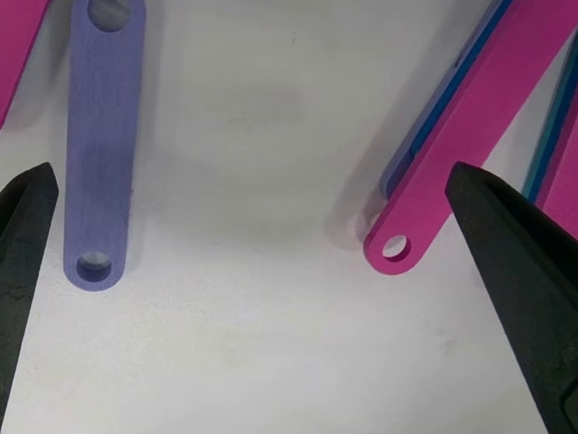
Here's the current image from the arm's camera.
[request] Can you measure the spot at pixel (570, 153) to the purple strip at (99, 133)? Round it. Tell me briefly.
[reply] ~14cm
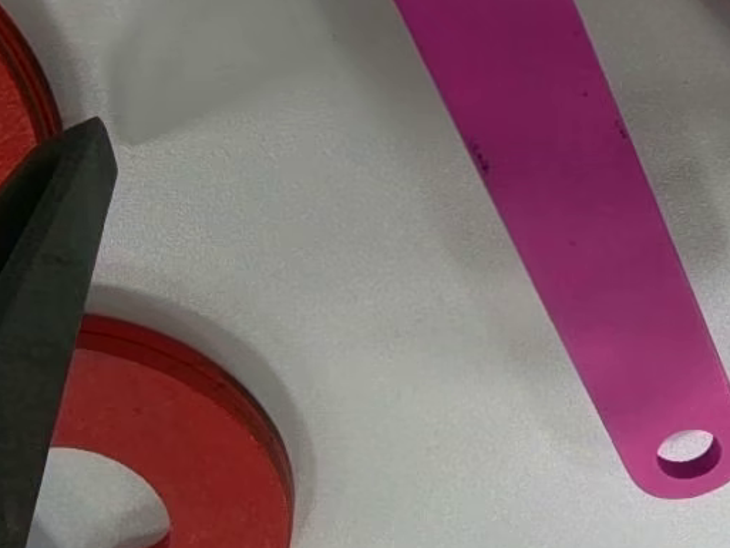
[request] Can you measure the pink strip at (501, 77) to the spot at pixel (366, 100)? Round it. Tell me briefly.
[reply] ~2cm
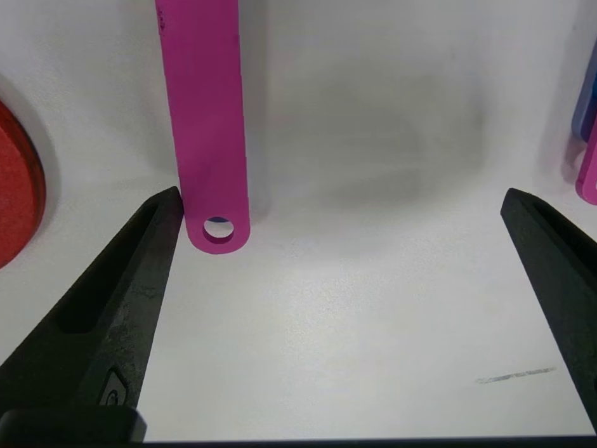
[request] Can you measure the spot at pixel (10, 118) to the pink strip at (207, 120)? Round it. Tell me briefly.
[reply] ~6cm
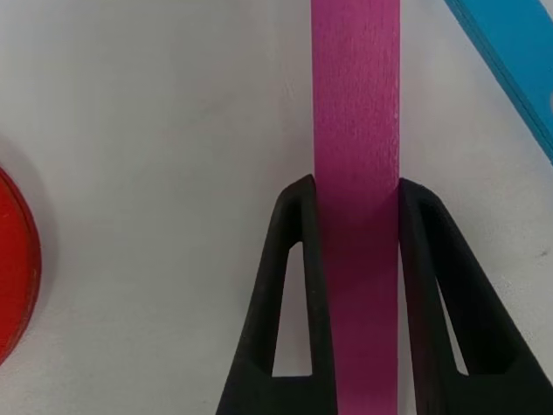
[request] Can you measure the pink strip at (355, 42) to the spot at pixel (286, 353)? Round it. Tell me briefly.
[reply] ~7cm
